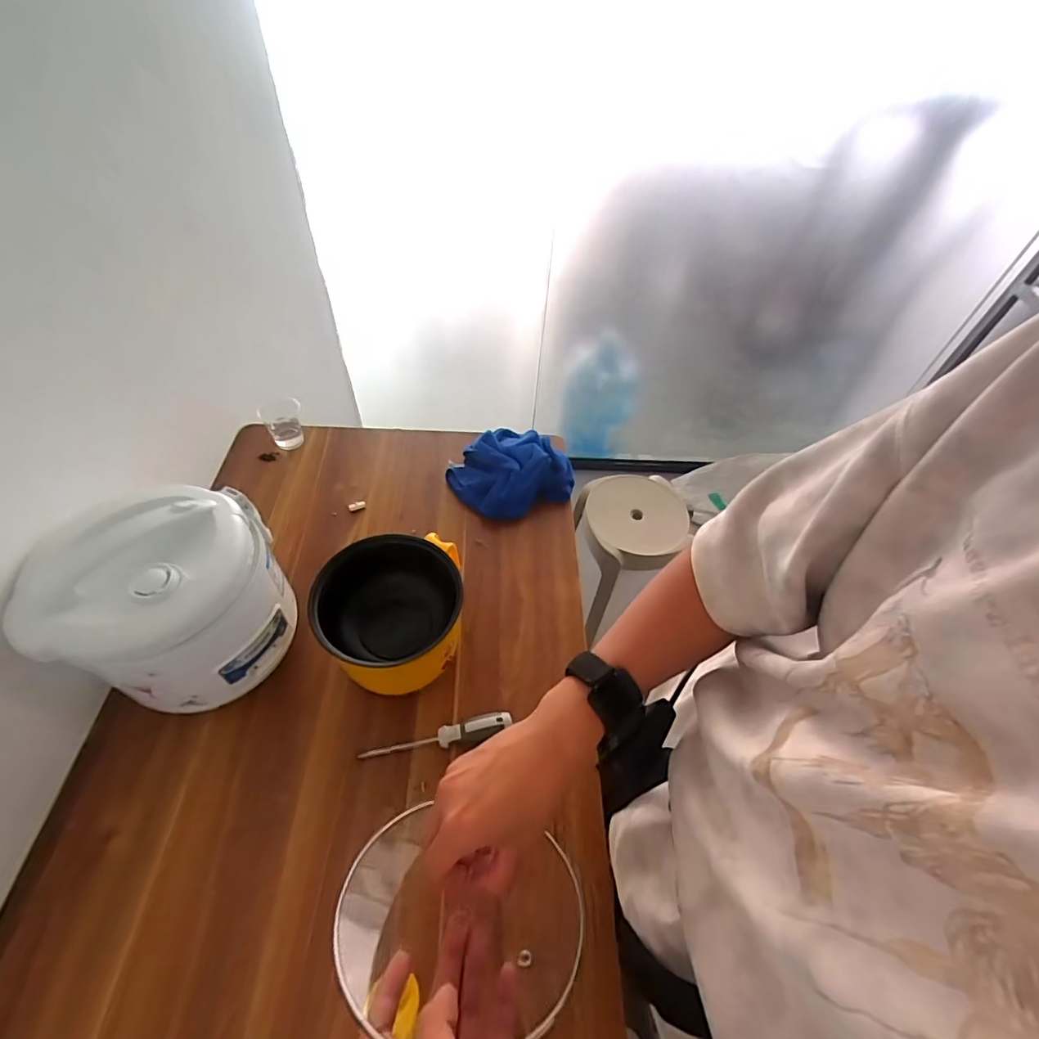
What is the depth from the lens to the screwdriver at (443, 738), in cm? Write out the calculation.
Edge pixels: (359, 759), (511, 718)
Actual size across the view ≈ 18.8 cm
Apparent size = √((511 - 359)² + (759 - 718)²) = 157 px
Focal length ≈ 500 px
Distance = focal length · actual size / apparent size = 500 · 18.8 / 157 = 59.9 cm
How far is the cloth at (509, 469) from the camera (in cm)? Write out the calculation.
Edge pixels: (445, 474), (573, 474)
Actual size across the view ≈ 22.2 cm
Apparent size = 573 - 445 = 128 px
Distance = focal length · actual size / apparent size = 500 · 22.2 / 128 = 86.7 cm
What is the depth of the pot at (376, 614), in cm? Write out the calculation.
Edge pixels: (388, 533), (387, 696)
Actual size across the view ≈ 20.7 cm
Apparent size = √((388 - 387)² + (696 - 533)²) = 163 px
Distance = focal length · actual size / apparent size = 500 · 20.7 / 163 = 63.5 cm
